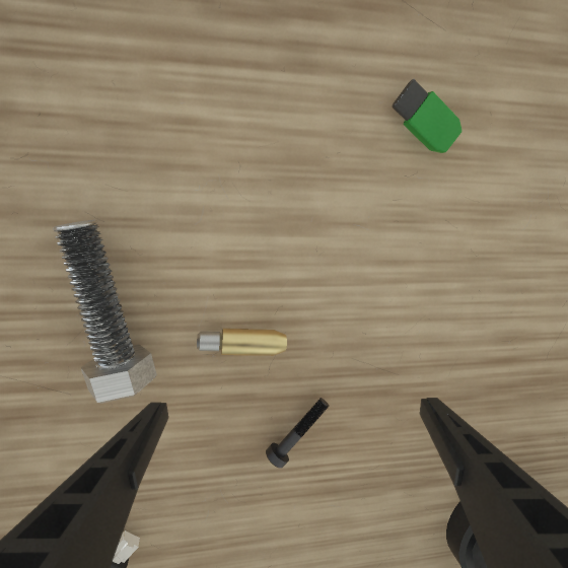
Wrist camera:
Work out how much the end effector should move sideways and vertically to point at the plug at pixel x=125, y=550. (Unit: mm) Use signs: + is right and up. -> -103, -154
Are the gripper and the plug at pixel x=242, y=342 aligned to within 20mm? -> no
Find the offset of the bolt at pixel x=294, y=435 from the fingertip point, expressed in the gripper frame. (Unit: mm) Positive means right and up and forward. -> 3, -88, 85
